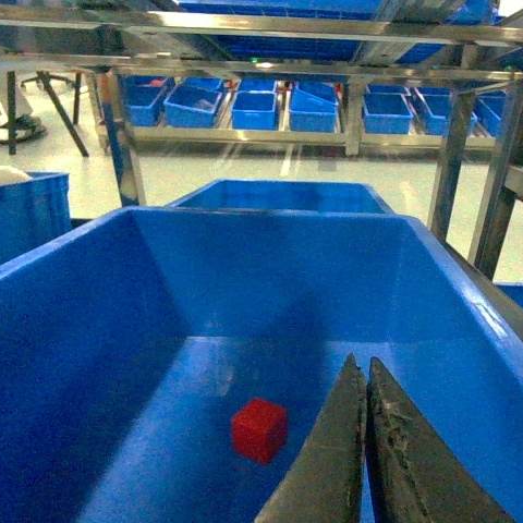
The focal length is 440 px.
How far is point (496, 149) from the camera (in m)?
0.849
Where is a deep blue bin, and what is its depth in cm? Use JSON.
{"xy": [12, 218], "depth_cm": 76.6}
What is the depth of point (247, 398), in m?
0.462
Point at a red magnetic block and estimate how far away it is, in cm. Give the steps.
Pixel: (259, 425)
Edges: (247, 457), (270, 403)
Span in the image = √((270 − 247)² + (457 − 403)²) = 59 px
Physical span ≈ 4.8 cm
Distance = focal length × physical span ÷ span in the image = 440 × 4.8 ÷ 59 = 35.8 cm
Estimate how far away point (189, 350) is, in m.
0.541
